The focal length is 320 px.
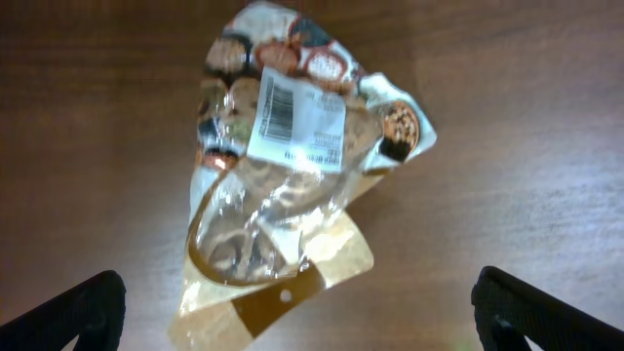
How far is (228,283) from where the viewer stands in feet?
0.630

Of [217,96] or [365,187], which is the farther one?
[365,187]

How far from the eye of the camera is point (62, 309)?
7.0cm

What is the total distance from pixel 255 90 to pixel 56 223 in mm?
237

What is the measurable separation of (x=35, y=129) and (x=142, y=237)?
0.353ft

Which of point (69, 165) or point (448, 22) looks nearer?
point (448, 22)

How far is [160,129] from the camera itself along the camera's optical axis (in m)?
0.218

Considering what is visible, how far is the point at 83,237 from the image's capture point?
0.259 m

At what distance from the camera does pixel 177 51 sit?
19.7cm

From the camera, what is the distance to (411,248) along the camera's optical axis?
0.239 meters

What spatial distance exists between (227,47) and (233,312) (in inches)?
6.80

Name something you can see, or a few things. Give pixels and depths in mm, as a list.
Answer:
- crumpled snack packet (293, 166): 149 mm
- tan header card (284, 293): 226 mm

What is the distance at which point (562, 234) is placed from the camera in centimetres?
22.5

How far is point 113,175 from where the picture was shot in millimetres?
234

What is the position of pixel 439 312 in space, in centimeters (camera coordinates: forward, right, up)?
(26.1, 10.5, -11.3)

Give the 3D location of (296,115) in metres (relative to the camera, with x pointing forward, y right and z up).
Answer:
(0.142, -0.007, 0.027)

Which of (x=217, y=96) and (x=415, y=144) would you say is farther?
(x=415, y=144)

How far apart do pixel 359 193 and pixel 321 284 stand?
71 millimetres
